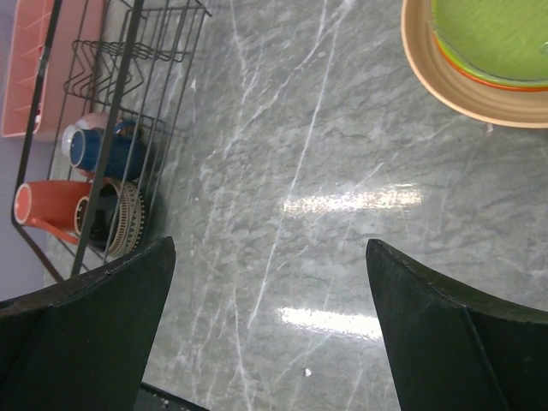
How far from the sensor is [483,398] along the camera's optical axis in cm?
6.7

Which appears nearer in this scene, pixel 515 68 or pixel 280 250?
pixel 515 68

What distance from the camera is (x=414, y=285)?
94mm

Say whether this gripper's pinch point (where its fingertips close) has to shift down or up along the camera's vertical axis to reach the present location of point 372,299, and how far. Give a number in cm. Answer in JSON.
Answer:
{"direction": "down", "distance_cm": 6.4}

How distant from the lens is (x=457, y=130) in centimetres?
26.0

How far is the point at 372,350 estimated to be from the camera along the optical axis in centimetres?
28.6

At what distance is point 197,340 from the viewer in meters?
0.418

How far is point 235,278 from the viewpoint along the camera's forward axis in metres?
0.387

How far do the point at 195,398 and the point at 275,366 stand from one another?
0.141 metres

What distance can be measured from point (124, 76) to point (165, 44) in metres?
0.188

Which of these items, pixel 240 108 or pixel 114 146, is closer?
pixel 240 108

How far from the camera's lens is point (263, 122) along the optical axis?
38.1 centimetres

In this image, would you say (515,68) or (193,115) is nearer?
(515,68)

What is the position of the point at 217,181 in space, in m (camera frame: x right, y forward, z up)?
(-0.077, 0.418, 0.027)

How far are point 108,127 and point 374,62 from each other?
0.282 meters

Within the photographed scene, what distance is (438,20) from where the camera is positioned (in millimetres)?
240

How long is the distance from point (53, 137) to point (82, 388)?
0.708 meters

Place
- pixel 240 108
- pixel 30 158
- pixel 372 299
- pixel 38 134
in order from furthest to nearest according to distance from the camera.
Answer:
pixel 30 158 → pixel 38 134 → pixel 240 108 → pixel 372 299

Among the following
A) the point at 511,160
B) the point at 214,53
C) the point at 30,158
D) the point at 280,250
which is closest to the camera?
the point at 511,160

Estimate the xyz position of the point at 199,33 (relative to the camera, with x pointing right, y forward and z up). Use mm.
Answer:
(-113, 465, 236)

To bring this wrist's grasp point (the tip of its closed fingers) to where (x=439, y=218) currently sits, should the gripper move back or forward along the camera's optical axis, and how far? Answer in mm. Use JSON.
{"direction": "forward", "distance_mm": 114}

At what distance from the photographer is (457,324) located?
0.234 feet

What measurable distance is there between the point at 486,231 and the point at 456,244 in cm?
2.2

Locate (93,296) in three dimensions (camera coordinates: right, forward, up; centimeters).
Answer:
(-4.9, 8.7, -2.4)

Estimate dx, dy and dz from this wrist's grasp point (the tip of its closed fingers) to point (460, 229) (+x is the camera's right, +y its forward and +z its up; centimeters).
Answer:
(14.2, 10.4, -0.1)

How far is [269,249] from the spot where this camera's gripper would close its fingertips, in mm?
214

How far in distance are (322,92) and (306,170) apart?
0.080 metres
